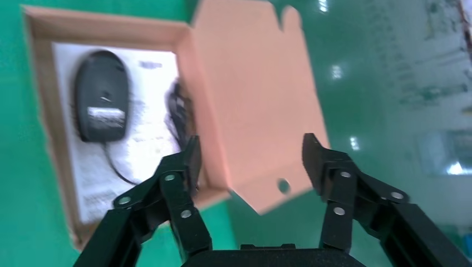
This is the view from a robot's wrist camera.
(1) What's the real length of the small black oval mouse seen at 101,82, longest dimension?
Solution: 10.6 centimeters
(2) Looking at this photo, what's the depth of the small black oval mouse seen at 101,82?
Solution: 27.3 centimeters
